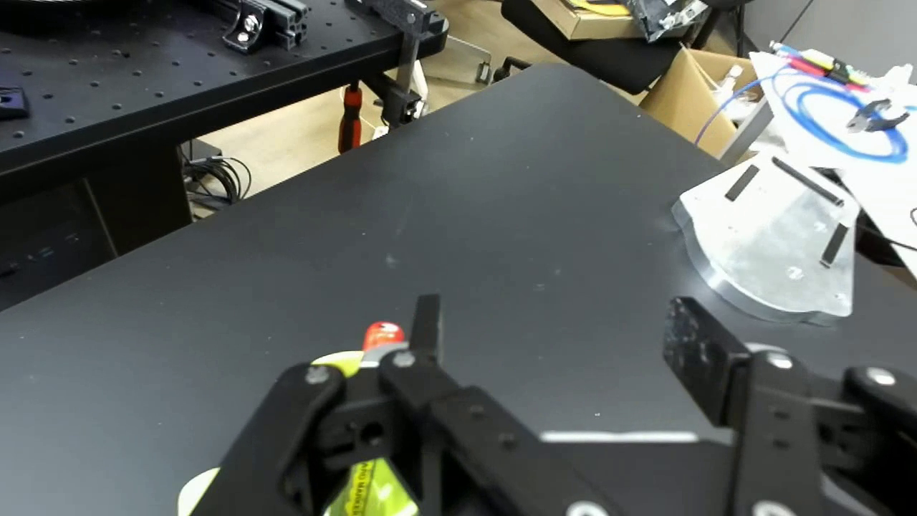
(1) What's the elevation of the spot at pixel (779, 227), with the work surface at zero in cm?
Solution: 2.1 centimetres
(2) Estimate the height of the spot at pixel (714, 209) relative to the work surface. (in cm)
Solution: 2.0 centimetres
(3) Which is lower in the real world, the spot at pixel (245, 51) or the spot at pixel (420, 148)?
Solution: the spot at pixel (420, 148)
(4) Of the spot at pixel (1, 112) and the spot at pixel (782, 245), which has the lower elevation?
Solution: the spot at pixel (782, 245)
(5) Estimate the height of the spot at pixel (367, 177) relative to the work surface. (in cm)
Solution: 0.0 centimetres
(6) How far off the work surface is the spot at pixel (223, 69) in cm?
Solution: 6.5 centimetres
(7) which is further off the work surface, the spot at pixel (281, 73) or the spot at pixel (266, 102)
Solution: the spot at pixel (281, 73)
